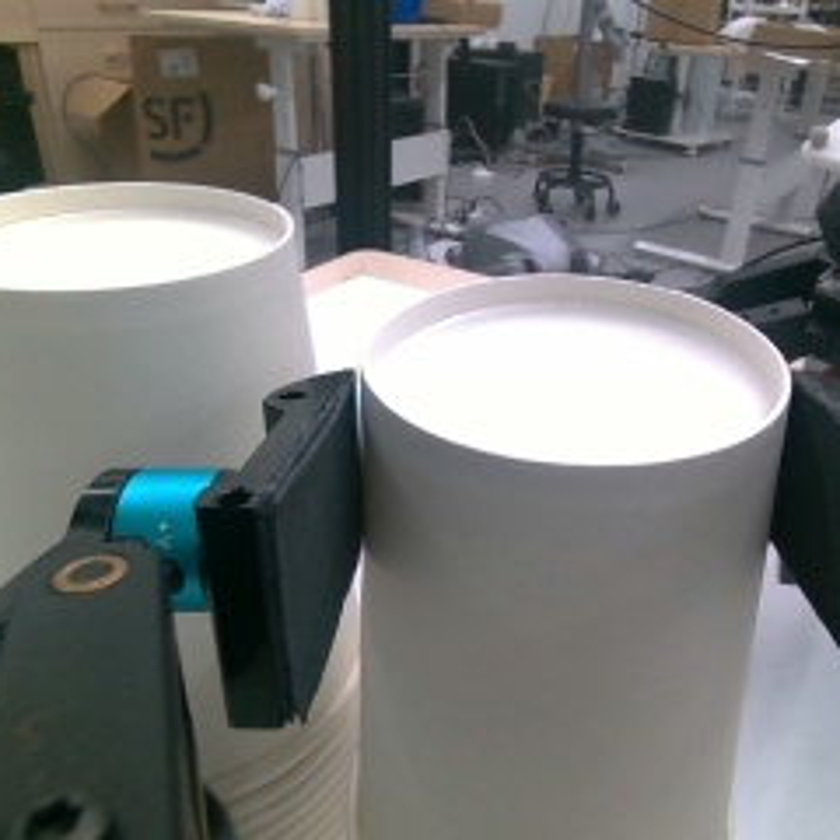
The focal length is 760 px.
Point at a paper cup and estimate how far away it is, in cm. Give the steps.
Location: (575, 397)
Endpoints: (367, 557), (759, 560)
Size in pixels = sqrt((759 - 367)^2 + (560 - 557)^2) = 392 px
Real size: about 4.7 cm
Depth = focal length * real size / size in pixels = 760 * 4.7 / 392 = 9.1 cm
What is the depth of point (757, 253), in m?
3.05
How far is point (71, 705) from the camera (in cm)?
5.2
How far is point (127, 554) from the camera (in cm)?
6.9
